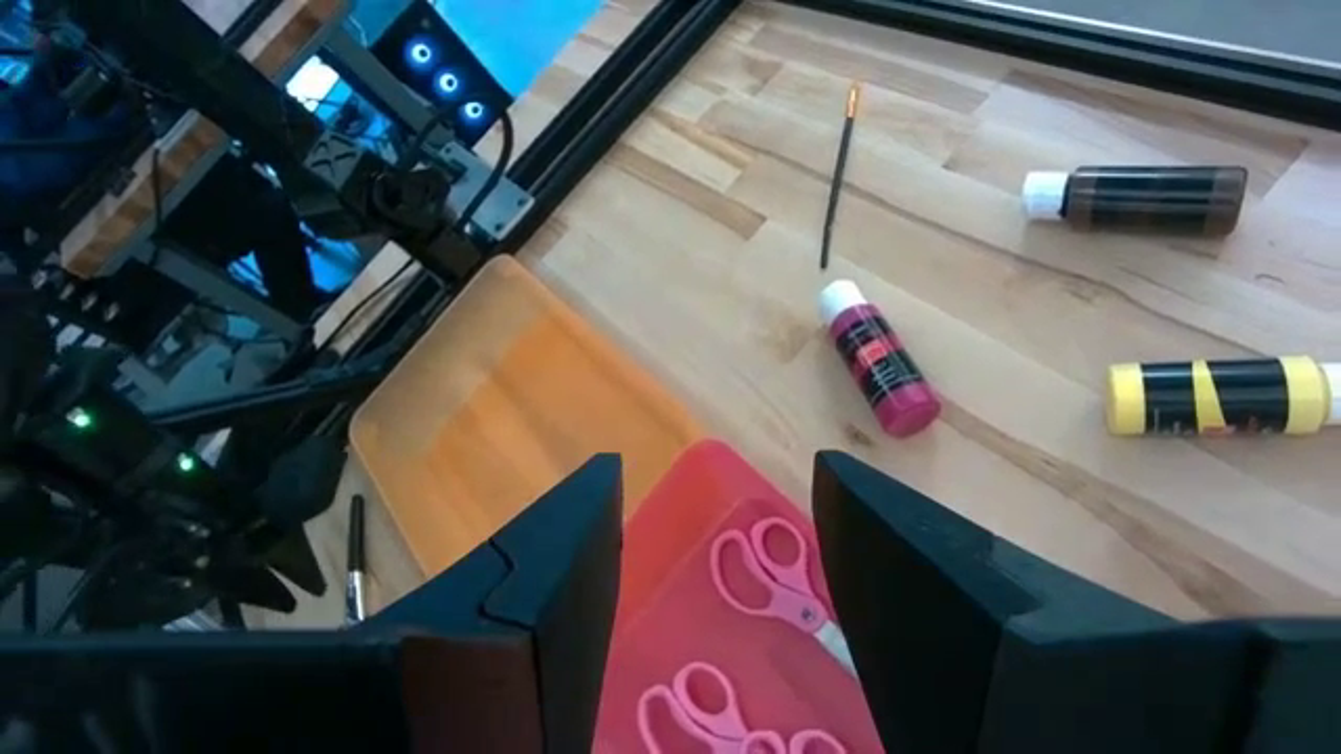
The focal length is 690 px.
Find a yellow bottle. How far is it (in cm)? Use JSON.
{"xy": [1254, 394], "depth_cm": 29.1}
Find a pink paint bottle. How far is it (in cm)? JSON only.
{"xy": [906, 405], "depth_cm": 36.1}
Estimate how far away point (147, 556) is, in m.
0.390
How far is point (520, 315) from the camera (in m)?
0.590
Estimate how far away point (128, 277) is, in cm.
150.1
